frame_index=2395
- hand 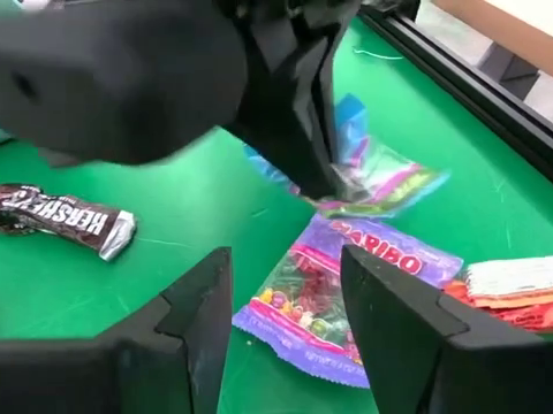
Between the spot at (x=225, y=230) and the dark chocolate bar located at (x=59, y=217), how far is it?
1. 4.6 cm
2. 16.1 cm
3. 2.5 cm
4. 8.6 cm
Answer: 4
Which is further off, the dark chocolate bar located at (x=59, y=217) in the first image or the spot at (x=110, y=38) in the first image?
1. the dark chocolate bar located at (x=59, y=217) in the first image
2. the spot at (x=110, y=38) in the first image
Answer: 1
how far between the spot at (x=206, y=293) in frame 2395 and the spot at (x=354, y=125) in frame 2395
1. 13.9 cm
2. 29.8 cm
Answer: 1
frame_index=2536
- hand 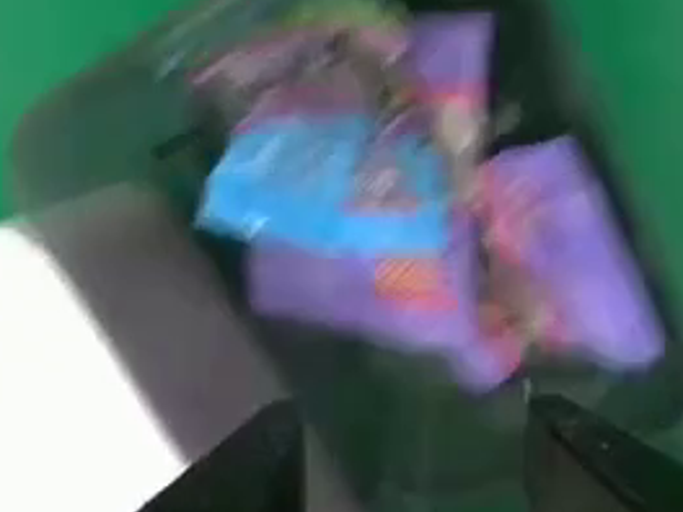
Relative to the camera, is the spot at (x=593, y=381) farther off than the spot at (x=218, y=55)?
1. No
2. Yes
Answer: 2
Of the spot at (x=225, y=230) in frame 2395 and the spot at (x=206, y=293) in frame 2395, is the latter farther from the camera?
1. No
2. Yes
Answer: 1
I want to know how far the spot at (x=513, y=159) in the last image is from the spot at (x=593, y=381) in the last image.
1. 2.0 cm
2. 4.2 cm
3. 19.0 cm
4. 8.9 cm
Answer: 4
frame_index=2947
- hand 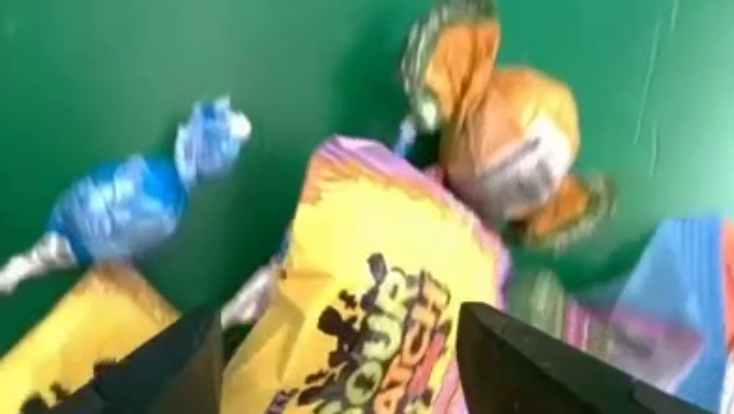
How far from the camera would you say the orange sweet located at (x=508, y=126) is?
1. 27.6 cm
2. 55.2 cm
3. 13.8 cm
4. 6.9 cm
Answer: 3
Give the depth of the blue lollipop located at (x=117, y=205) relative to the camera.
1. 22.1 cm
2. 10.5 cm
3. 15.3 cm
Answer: 2
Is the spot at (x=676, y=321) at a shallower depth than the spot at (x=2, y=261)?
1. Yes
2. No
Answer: 2
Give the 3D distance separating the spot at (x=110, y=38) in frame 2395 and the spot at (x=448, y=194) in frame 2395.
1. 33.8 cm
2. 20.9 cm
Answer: 2
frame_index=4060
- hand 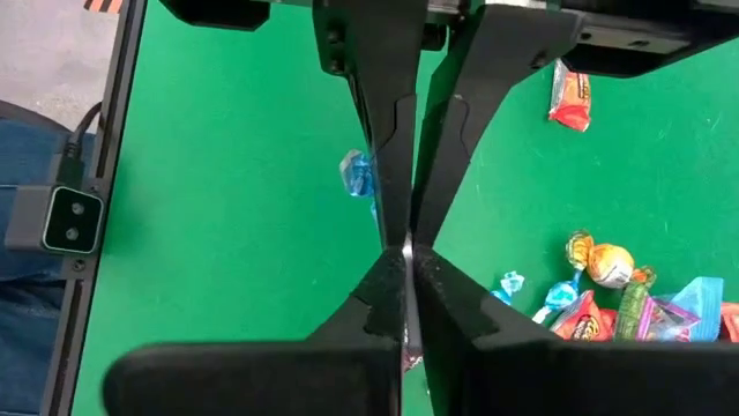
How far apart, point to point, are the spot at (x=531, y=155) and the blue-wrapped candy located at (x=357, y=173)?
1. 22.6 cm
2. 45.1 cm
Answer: 1
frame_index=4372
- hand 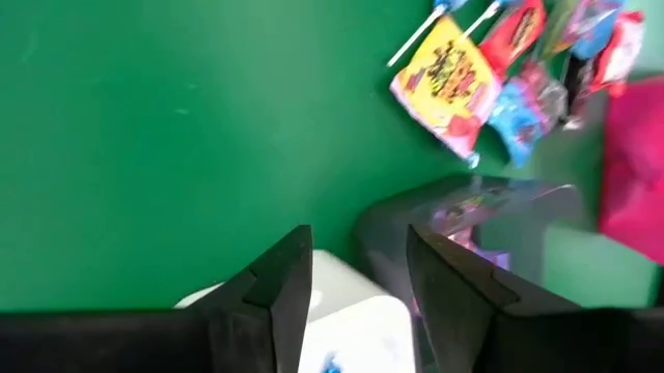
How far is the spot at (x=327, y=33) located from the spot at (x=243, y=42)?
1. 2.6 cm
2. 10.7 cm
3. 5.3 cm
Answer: 3
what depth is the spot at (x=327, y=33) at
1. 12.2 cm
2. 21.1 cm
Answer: 2
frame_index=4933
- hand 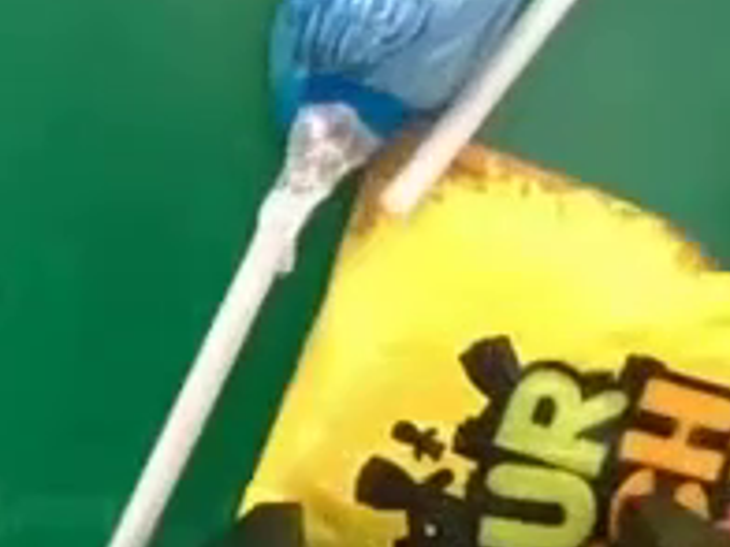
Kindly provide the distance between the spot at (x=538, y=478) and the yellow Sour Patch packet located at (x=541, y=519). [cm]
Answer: 0.4 cm.
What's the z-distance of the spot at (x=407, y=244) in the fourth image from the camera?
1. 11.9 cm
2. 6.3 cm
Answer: 1
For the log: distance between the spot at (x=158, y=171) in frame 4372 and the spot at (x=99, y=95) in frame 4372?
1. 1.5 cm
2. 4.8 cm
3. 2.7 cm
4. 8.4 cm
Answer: 2
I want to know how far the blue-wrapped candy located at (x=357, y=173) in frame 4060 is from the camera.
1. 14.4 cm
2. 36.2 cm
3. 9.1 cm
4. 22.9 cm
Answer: 1
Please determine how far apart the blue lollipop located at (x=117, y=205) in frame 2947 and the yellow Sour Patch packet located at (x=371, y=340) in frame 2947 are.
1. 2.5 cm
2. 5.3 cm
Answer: 2
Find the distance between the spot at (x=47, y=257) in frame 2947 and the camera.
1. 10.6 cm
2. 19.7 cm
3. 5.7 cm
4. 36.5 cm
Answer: 1
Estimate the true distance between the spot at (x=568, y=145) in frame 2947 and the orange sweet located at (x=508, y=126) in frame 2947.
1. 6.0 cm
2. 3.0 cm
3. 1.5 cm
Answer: 3
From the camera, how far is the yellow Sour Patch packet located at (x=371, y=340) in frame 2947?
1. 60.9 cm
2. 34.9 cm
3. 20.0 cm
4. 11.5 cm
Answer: 4
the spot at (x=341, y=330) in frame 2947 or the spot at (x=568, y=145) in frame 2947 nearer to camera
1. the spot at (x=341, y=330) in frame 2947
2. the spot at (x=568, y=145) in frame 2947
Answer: 1
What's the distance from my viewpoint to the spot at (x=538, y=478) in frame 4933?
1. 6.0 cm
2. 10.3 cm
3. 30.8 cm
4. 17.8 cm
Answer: 2
